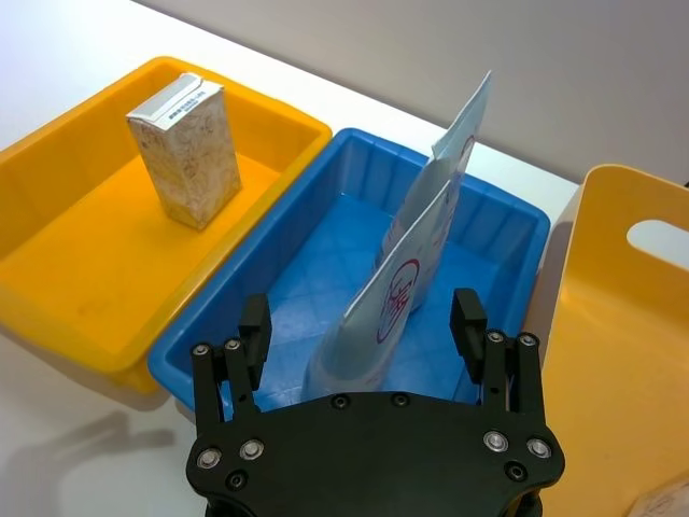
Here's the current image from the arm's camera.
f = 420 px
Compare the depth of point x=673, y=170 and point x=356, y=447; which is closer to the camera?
point x=356, y=447

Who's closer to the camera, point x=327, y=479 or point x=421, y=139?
point x=327, y=479

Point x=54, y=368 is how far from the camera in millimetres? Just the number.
280

